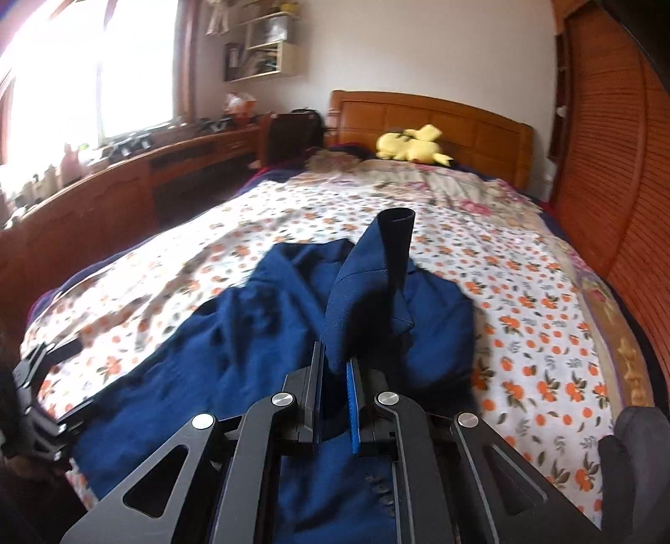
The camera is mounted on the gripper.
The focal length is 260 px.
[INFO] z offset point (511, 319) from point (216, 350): 9 cm
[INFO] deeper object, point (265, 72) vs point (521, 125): point (265, 72)
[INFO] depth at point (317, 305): 43 cm
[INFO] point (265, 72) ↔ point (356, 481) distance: 233 cm
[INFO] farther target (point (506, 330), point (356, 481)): point (506, 330)
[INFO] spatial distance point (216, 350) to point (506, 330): 51 cm
